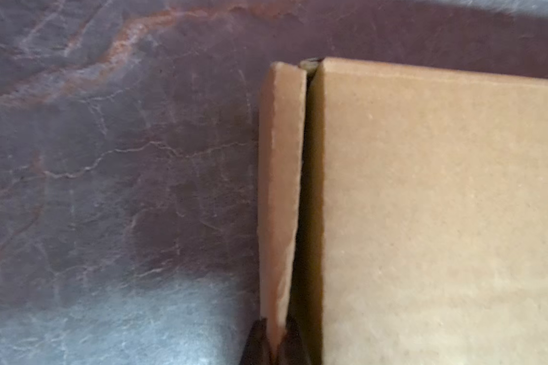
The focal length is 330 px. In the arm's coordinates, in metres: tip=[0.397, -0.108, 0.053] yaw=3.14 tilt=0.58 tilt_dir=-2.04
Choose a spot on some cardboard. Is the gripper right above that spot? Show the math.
Cardboard: pixel (520, 251)
Where the gripper would land: (239, 286)
Gap right in the image ~ 0.086 m
Gap up in the image ~ 0.019 m
Image right, in the arm's axes = (cos(yaw), sin(yaw)) = (cos(3.14), sin(3.14)) = (-1.000, 0.002)
Image up, in the arm's axes = (-sin(yaw), cos(yaw)) = (-0.002, -1.000)
Move = gap right * image right + gap up * image up = 0.086 * (-1.000, 0.002) + 0.019 * (-0.002, -1.000) = (-0.086, -0.019) m
New position = tip + move = (0.397, -0.108) + (-0.086, -0.019) = (0.311, -0.127) m
Distance to move = sqrt((-0.086)**2 + (-0.019)**2) = 0.088 m
Lined up (within 0.02 m)? 0.088 >= 0.02, so no
